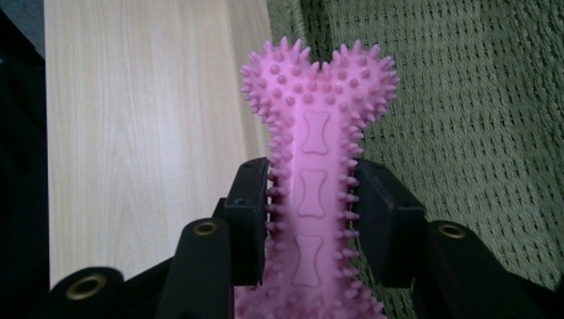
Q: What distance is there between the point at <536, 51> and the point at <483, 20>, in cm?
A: Approximately 6.2 cm.
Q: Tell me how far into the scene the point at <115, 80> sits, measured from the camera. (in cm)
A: Approximately 29.2 cm.
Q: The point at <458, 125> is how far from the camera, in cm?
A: Approximately 29.0 cm.
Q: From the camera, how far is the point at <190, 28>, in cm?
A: Approximately 30.6 cm.
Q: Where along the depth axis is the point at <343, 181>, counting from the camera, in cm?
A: Approximately 8.0 cm.
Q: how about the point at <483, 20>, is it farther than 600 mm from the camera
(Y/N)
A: N.
